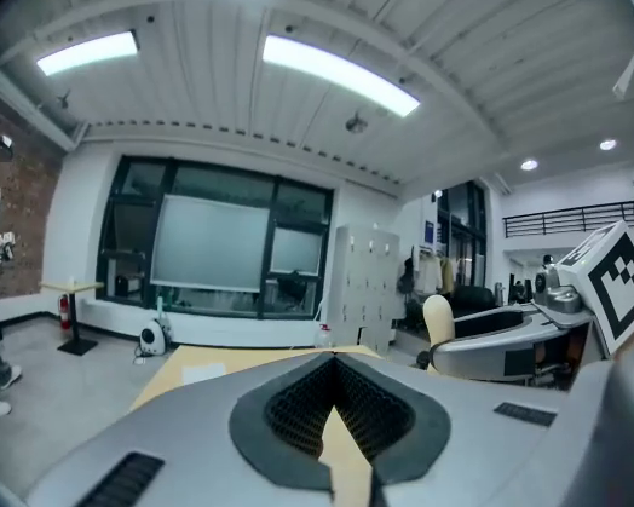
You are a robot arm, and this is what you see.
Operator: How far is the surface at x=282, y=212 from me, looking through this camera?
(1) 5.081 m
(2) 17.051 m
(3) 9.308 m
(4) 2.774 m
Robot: (4)
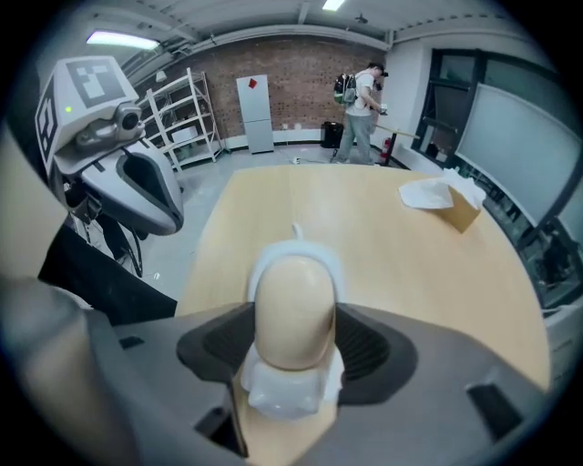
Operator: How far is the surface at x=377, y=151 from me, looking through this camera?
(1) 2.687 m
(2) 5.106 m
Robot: (1)
